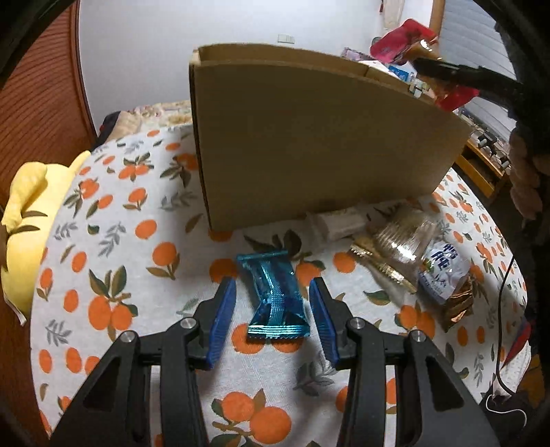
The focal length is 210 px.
### Quick check: how far is the surface at x=348, y=158 from the surface at x=158, y=94, in inches? Tell me briefly.
That's roughly 80.1 in.

### Hey, which is nearer the camera, the surface at x=158, y=94 or the surface at x=161, y=286? Tell me briefly.
Going with the surface at x=161, y=286.

### How far away from the viewer does the surface at x=290, y=269 sit, in inches? Tell me briefly.
It's 5.6 in away.

### Guess how far the surface at x=208, y=337 is from the lens. I need it in inches. Tell me briefly.
The surface at x=208, y=337 sits about 2.8 in away.

### I'm trying to figure out how much farther back the surface at x=289, y=225 is than the surface at x=348, y=158. Any idea, in inches? Tell me briefly.
It's 1.5 in farther away.

### depth from camera for the surface at x=426, y=344
I need it in inches. Tell me briefly.
It's 2.3 in away.

